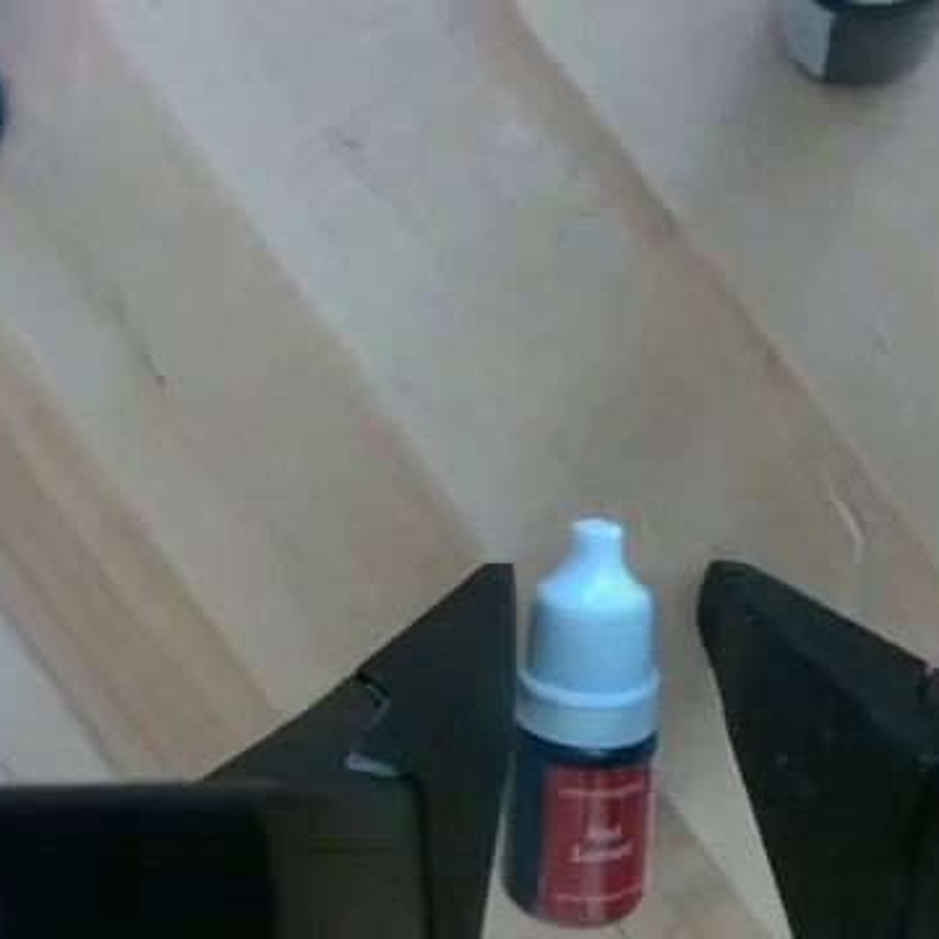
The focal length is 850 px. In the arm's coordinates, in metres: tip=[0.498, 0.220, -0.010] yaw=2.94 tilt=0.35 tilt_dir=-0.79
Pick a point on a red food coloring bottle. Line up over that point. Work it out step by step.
Red food coloring bottle: pixel (580, 781)
Where the gripper would land: (634, 612)
Error right in the picture ≈ -0.001 m
Error up in the picture ≈ -0.010 m
Picture right, in the arm's axes = (cos(yaw), sin(yaw)) = (cos(2.94), sin(2.94)) = (-0.980, 0.200)
Picture up, in the arm's axes = (-sin(yaw), cos(yaw)) = (-0.200, -0.980)
Move = error right * picture right + error up * picture up = -0.001 * (-0.980, 0.200) + (-0.010) * (-0.200, -0.980) = (0.003, 0.010) m
New position = tip + move = (0.498, 0.220) + (0.003, 0.010) = (0.501, 0.230) m
Distance to move = sqrt(0.003^2 + 0.010^2) = 0.010 m
Lined up to begin with (within 0.02 m)? 0.010 < 0.02, so yes
